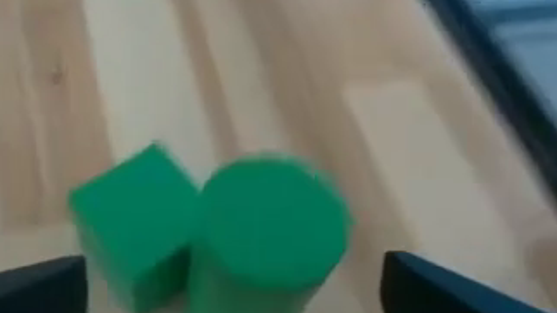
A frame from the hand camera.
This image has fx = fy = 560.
distance from camera to the spot at pixel 454,6, in cm? -> 24.8 centimetres
From where the camera sits, does the spot at pixel 37,25 lie nearer than the spot at pixel 51,272? -> No
For this image, determine the depth of the spot at pixel 284,256. Answer in cm. -> 10.3 centimetres
What depth does the camera see the spot at pixel 172,68 at, in cm? -> 20.3 centimetres
What is the distance between the spot at pixel 284,256 and the spot at pixel 172,68, measured point to point, in cm? -> 12.0 centimetres
Give me the depth of the spot at pixel 218,101. Answer in cm. -> 19.8 centimetres
How far back from the lens is the spot at pixel 227,44, in cm? -> 21.5 centimetres
